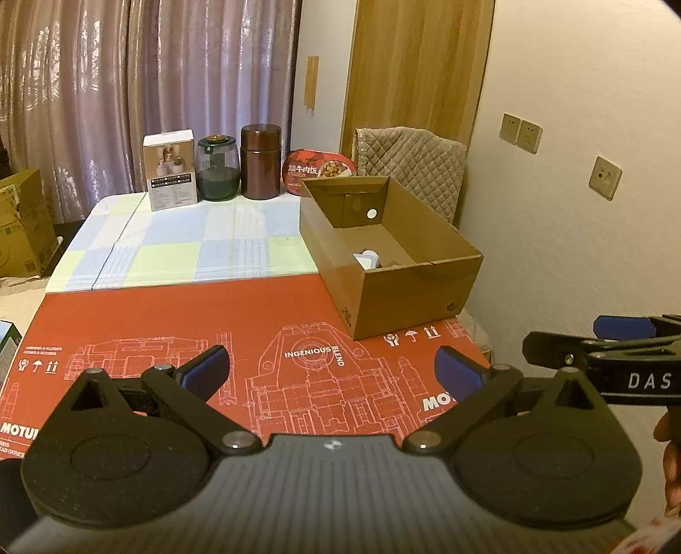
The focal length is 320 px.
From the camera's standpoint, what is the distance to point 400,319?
0.481 metres

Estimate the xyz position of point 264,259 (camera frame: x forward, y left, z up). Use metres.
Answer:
(0.622, 0.138, 0.024)

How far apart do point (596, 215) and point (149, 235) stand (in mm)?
1117

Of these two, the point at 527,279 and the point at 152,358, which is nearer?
the point at 152,358

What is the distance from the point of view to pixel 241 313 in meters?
0.499

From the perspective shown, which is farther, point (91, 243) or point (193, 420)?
point (91, 243)

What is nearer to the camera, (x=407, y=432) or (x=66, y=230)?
(x=407, y=432)

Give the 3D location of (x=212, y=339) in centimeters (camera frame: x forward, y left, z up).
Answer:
(44.6, 18.1, -10.1)

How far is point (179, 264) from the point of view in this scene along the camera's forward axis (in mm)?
580

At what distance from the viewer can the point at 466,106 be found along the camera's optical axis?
94.7cm

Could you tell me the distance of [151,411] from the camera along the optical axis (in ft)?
0.265

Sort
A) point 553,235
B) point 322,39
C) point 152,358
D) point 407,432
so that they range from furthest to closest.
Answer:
point 322,39 → point 553,235 → point 152,358 → point 407,432

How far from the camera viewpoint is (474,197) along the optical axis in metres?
1.073

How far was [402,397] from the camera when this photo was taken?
0.398m

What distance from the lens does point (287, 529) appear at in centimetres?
3.7

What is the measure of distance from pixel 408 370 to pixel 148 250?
56.3 cm

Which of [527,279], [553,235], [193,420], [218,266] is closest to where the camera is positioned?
[193,420]

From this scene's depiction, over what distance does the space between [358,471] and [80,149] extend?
6.423 ft

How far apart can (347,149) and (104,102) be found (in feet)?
4.409

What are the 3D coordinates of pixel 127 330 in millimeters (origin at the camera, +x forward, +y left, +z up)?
(431, 332, -93)

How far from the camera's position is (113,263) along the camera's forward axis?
1.810 feet

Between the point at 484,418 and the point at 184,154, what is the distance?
0.815m

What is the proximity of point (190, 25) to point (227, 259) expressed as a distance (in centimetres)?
137.7
